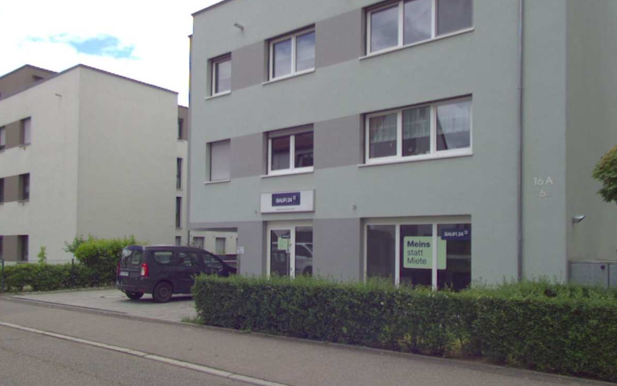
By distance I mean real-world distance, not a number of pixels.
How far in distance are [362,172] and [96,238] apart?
14.5m

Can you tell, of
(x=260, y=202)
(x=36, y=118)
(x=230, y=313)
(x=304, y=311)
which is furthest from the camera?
(x=36, y=118)

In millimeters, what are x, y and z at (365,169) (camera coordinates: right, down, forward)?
(1439, -575, 13572)

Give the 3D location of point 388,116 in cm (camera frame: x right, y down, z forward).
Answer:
(204, -190, 1381)

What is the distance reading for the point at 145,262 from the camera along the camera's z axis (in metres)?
14.1

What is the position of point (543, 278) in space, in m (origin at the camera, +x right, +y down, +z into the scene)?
(4.74, 1.70, 10.85)

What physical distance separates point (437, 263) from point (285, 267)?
6.22 meters

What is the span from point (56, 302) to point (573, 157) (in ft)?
44.3

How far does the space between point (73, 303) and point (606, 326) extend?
1308 centimetres

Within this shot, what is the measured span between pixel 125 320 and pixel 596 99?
12.4 metres

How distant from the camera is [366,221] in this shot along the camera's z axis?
13694 millimetres

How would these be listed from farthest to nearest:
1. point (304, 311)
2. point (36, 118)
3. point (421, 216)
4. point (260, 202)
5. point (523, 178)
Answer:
point (36, 118) > point (260, 202) > point (421, 216) > point (523, 178) > point (304, 311)

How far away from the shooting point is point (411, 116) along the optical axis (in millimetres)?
13325

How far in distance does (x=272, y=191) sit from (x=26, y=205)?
16276mm

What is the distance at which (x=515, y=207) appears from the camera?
11301mm

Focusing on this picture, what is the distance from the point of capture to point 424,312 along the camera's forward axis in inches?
288

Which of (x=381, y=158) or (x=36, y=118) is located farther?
(x=36, y=118)

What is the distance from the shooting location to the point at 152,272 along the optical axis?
14092 millimetres

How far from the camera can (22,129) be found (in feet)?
86.3

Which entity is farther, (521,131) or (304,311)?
(521,131)

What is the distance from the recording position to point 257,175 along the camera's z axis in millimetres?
15840

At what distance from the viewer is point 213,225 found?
1688cm

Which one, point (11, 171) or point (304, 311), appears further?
point (11, 171)
